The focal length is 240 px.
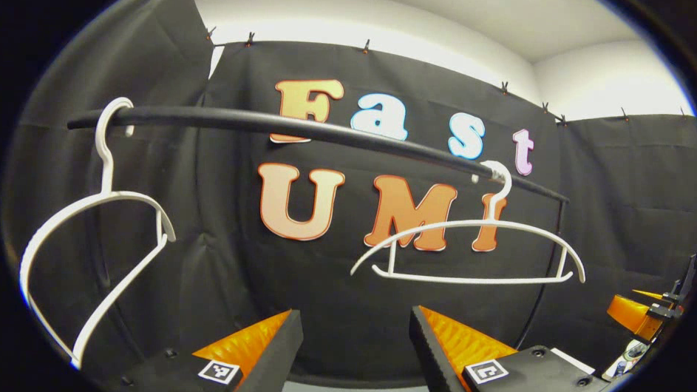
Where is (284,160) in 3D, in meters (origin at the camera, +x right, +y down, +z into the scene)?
(-0.244, -0.155, 0.865)

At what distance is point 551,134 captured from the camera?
0.923 metres

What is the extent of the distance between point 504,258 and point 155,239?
1413mm

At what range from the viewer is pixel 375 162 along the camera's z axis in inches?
33.98

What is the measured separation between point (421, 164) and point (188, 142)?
0.905m

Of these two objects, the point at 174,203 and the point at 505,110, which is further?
the point at 505,110

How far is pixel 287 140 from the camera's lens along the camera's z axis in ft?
2.794

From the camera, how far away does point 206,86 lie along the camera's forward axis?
791mm

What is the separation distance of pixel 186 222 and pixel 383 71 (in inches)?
41.09

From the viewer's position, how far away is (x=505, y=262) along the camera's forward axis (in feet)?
2.976

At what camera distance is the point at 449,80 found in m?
0.890

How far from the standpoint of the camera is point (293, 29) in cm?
92.5

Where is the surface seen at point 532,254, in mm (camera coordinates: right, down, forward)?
(940, 327, 906)

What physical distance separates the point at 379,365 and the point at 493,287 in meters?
0.759

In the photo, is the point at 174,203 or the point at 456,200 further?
the point at 456,200

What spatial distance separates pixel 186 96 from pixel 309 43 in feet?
1.963

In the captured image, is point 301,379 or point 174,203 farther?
point 301,379

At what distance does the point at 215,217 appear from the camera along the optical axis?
2.752 feet

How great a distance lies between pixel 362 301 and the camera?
0.914m

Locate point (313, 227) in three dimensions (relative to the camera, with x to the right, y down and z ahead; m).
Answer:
(-0.134, 0.134, 0.876)

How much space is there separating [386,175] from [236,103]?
0.704 meters
